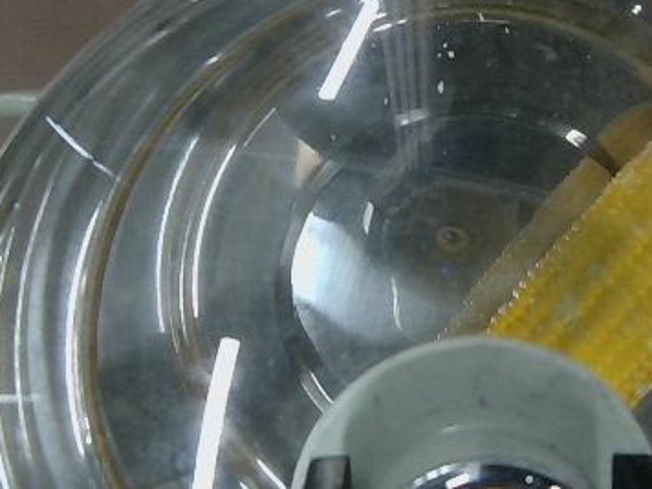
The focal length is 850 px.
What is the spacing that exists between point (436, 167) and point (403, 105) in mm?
25

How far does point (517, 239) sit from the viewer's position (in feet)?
0.917

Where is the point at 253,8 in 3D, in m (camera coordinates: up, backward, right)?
(0.055, -0.197, -0.017)

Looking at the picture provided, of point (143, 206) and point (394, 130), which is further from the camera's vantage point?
point (394, 130)

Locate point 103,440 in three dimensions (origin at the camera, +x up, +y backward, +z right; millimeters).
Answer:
(-53, -241, -59)

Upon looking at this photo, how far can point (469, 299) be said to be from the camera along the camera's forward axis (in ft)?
0.908

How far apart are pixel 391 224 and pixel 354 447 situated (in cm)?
13.2

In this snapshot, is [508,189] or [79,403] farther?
[508,189]

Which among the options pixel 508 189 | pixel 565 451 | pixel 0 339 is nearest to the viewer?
pixel 565 451

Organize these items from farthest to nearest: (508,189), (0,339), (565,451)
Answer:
(508,189), (0,339), (565,451)

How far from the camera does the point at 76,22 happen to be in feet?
1.097

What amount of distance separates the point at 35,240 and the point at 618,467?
0.142 meters

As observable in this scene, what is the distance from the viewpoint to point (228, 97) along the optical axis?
228mm

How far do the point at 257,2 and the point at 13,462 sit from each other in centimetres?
12.5

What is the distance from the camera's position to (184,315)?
27.1cm

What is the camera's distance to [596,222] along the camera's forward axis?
23.8 centimetres

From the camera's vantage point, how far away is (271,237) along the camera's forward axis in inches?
10.92

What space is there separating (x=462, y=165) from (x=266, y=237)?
0.067 meters

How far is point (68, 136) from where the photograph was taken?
20.2 centimetres

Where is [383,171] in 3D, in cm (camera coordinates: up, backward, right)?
(2.4, -27.3, 1.9)

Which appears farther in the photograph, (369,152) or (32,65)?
(32,65)

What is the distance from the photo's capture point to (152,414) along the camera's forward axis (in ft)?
0.846
